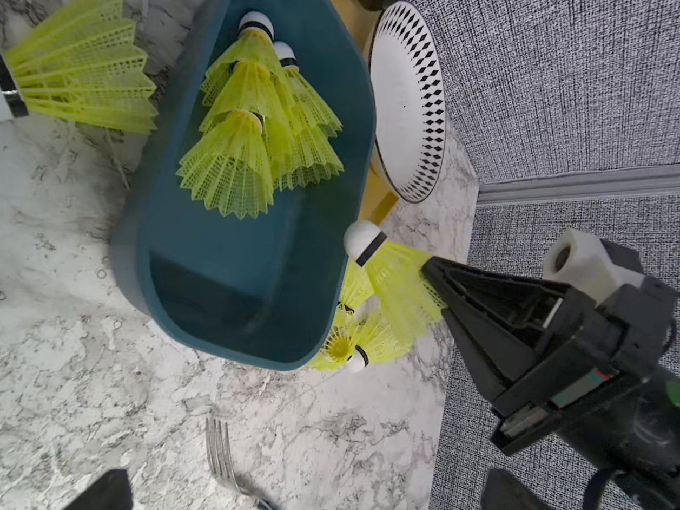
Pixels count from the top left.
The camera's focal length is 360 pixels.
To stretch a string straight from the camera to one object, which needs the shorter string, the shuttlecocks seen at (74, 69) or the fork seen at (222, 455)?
the shuttlecocks
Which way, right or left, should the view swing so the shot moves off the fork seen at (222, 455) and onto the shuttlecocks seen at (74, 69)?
left
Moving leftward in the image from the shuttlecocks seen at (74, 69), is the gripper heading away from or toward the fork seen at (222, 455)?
away from
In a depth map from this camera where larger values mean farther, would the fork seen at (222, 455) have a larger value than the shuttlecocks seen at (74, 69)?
yes
